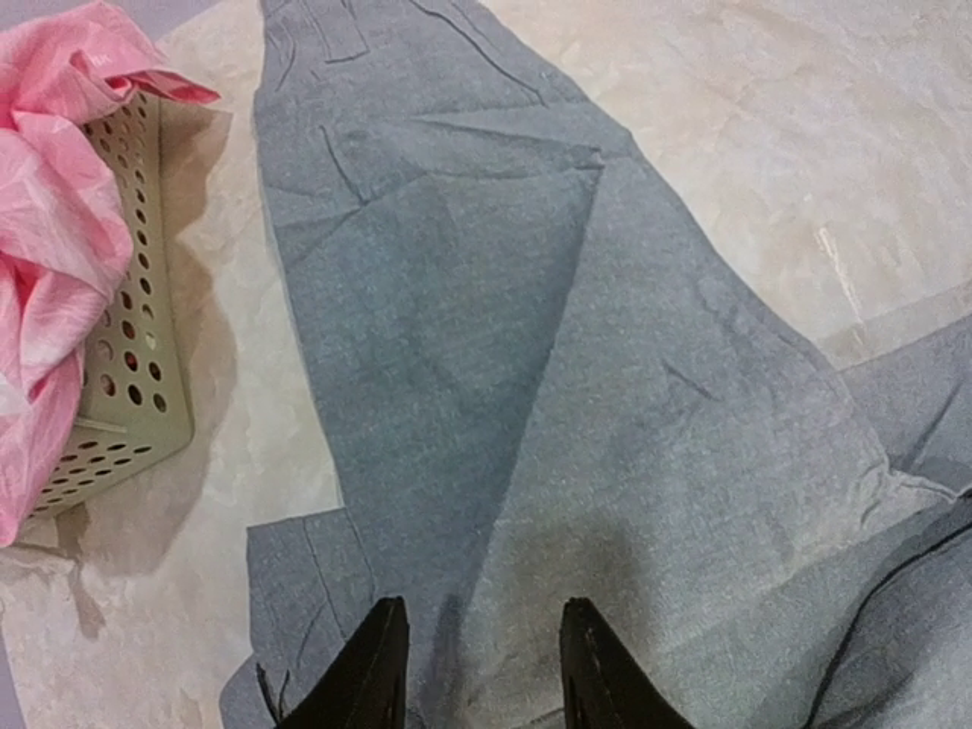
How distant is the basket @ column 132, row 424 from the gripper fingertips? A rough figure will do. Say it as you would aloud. fifteen centimetres
